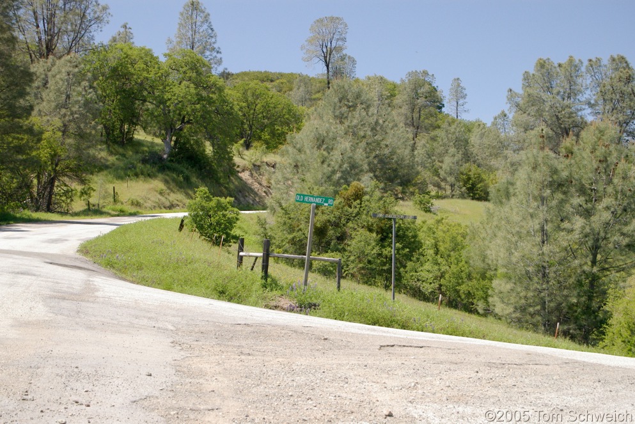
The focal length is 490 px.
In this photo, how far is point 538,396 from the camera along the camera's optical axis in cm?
522

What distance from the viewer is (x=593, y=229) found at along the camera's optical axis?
23.7 meters

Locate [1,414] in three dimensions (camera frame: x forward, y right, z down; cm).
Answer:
(371, -240, 154)

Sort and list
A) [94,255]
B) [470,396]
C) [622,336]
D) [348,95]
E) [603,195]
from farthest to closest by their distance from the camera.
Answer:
[348,95], [603,195], [622,336], [94,255], [470,396]

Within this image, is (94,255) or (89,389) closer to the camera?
(89,389)

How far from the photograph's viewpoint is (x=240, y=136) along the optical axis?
70.1m

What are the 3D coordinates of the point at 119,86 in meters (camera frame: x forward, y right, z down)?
(45.66, -18.45, -11.71)

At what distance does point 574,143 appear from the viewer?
2595cm

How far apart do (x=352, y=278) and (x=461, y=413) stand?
24019mm

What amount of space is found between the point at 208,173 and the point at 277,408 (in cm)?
4930

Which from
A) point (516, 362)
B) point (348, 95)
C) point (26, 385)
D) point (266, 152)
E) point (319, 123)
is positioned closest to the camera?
point (26, 385)

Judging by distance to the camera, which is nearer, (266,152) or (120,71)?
(120,71)

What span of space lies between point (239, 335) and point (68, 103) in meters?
29.9

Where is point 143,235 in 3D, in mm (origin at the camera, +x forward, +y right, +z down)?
(17891, -6365, 866)

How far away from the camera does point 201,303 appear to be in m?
9.66

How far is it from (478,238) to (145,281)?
24.0 metres

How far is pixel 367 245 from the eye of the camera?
28.5 meters

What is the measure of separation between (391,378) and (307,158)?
1234 inches

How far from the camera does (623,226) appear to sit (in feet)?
77.4

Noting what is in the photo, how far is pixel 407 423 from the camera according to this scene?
167 inches

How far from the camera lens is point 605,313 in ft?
76.6

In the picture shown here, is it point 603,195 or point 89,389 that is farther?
point 603,195

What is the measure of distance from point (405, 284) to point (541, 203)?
437 inches
